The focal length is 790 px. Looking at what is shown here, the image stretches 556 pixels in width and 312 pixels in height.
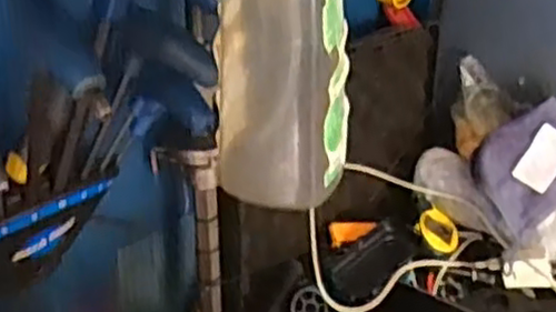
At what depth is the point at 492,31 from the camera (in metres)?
0.90

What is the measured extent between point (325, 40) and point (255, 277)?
51.3cm

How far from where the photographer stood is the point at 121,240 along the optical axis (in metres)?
0.71

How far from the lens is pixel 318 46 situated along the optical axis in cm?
33.1

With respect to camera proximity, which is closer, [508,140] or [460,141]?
[508,140]

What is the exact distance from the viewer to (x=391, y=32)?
82.5cm

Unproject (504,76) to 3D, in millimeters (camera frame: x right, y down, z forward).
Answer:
(267, -94, 912)

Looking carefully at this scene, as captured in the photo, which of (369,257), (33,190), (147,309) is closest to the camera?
(33,190)

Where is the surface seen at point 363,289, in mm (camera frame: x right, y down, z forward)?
(91, 141, 838)

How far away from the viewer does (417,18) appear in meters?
0.88

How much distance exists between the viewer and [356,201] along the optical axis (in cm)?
88.6

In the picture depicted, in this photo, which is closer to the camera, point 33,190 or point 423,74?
point 33,190

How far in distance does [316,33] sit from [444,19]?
63.3 cm

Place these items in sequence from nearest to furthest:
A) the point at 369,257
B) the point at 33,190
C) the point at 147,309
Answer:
the point at 33,190 < the point at 147,309 < the point at 369,257

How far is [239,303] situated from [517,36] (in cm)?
43.5

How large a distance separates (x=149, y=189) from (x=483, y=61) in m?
0.44

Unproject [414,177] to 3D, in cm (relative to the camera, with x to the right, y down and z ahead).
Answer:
(15.9, 2.5, 91.5)

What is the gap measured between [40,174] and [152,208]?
18.4cm

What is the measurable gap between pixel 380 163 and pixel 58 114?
459 mm

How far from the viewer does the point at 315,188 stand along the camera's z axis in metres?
0.37

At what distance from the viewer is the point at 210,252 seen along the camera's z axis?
2.354 ft

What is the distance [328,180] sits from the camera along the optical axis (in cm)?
37.3
